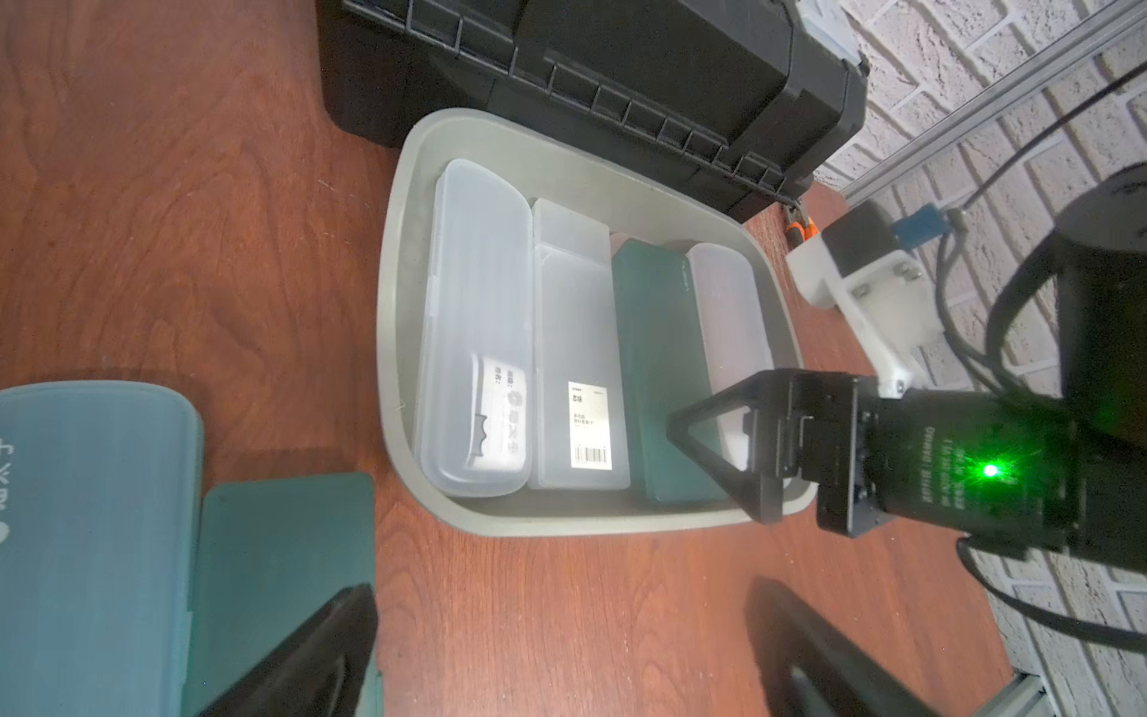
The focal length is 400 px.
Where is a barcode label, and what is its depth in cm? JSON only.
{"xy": [589, 427], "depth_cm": 27.8}
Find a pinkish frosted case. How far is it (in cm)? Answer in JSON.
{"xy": [726, 311], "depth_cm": 35.6}
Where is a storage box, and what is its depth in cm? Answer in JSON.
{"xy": [558, 521], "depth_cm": 20.8}
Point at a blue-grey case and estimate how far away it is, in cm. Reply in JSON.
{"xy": [92, 546], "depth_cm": 16.1}
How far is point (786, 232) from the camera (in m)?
0.57
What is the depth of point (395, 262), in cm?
20.9
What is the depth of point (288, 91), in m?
0.28
